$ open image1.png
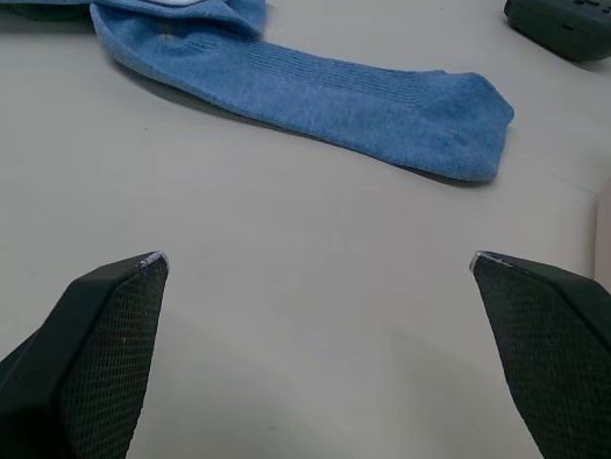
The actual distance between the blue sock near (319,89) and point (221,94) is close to five centimetres.
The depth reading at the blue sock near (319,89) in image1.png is twenty-three centimetres.
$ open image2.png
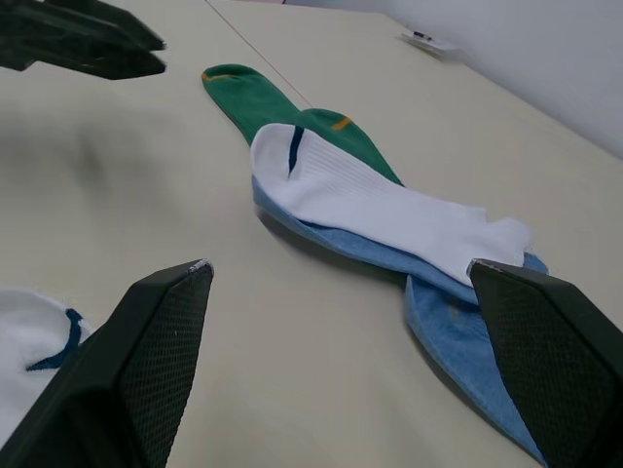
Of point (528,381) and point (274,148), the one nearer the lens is point (528,381).
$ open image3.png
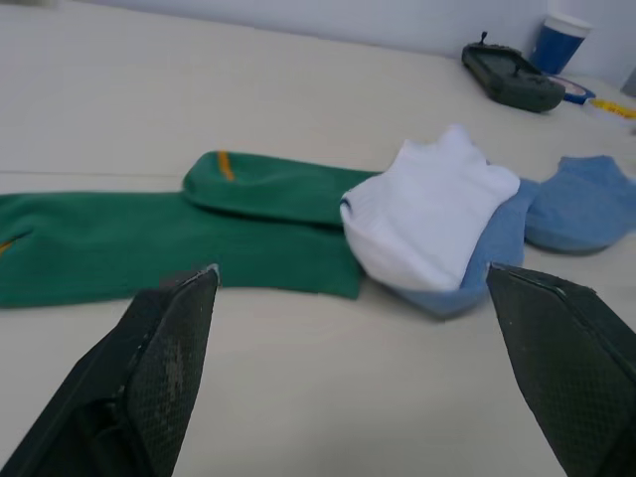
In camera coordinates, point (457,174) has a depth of thirty-three centimetres.
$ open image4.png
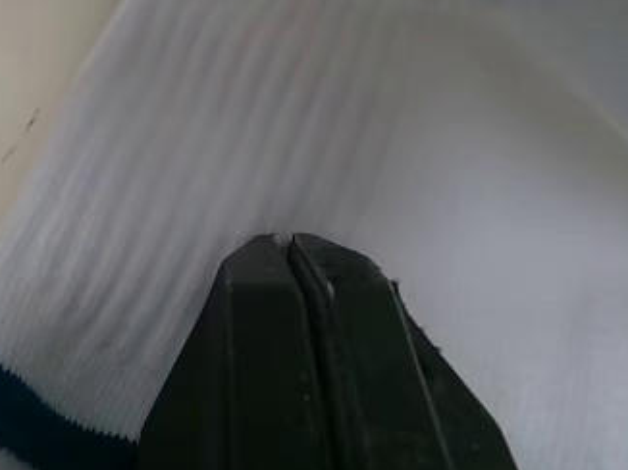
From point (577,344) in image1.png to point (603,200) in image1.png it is sixteen centimetres.
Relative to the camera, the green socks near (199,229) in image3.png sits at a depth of twenty-four centimetres.
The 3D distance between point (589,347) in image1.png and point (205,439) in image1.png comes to eight centimetres.
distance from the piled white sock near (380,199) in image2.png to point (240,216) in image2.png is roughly eleven centimetres
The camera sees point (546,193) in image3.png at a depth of thirty-six centimetres.
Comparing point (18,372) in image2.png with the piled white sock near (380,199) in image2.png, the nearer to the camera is point (18,372) in image2.png.
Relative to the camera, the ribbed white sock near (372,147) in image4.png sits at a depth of ten centimetres.
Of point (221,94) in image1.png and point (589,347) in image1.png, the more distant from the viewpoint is point (221,94) in image1.png.
